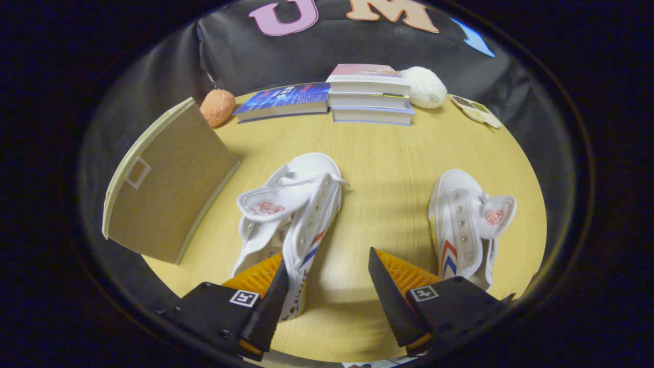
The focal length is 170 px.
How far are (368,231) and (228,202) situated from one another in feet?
0.694

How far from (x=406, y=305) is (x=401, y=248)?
0.379ft

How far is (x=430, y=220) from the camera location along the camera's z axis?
6.94 inches

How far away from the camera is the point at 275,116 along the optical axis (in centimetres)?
35.9

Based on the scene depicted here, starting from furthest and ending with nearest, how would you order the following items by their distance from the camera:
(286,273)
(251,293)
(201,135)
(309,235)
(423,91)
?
(423,91), (201,135), (309,235), (286,273), (251,293)

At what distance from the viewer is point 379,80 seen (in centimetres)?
24.9

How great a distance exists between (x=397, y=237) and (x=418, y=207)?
0.056 m

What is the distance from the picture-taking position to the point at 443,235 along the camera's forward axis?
143 mm

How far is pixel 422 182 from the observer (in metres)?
0.218

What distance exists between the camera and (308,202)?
13.9 cm

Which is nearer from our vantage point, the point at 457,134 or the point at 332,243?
the point at 332,243

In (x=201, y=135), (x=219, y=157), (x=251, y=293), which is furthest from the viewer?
(x=219, y=157)

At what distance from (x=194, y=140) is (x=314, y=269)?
0.864ft

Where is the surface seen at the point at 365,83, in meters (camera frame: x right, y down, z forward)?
(0.063, -0.232, 0.250)

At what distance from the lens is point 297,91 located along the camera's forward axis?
375mm

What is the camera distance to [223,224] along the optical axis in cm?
20.6

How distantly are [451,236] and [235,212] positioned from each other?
0.905 ft

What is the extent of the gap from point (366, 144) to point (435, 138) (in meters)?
0.151

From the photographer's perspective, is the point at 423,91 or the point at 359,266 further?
the point at 423,91

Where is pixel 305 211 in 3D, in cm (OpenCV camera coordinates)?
(-2.1, 2.0, 13.5)

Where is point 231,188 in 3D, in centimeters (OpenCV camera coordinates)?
(-16.6, -0.4, 24.5)

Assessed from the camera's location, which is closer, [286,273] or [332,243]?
[286,273]

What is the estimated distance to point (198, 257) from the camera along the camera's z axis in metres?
0.173
